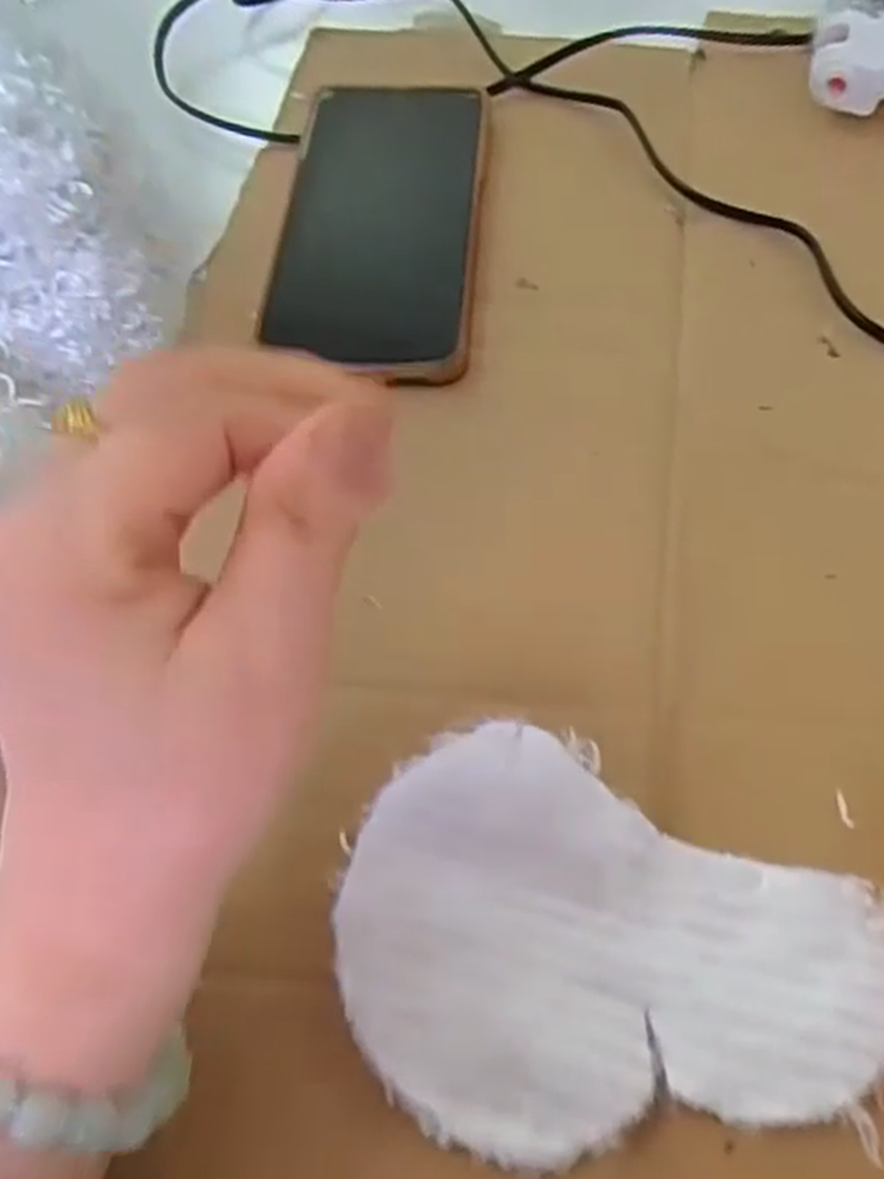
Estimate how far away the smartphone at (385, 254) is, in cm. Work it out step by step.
Edges: (385, 87), (387, 381)
Real span parallel to the image plane ≈ 11.8 cm
Span in the image = √((387 - 385)² + (381 - 87)²) = 294 px
Focal length ≈ 970 px
Depth = focal length × real span / span in the image = 970 × 11.8 / 294 = 38.9 cm
